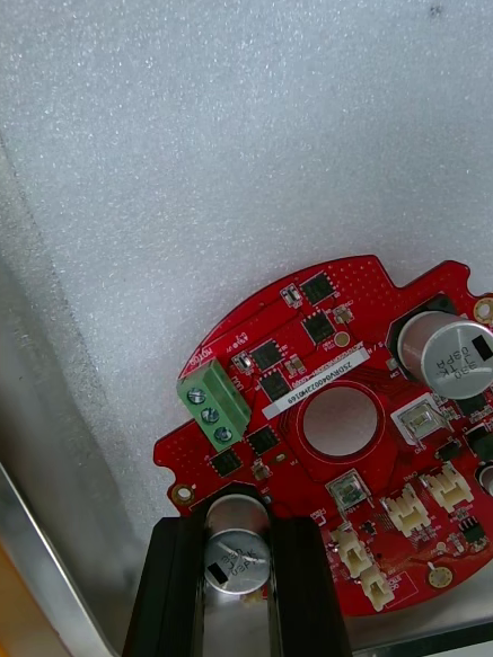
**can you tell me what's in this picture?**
a red, roughly round circuit board sits on white foam in a metal container, with dark gripper fingers around one of its silver cylindrical parts.

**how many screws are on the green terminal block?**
there are three screws on it.

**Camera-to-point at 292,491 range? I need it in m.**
0.118 metres.

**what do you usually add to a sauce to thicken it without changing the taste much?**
a bit of cornstarch mixed with cold water

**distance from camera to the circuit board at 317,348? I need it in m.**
0.111 metres.

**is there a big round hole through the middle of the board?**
yes, there is

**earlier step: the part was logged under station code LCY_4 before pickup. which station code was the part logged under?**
it was logged under LCY_4.

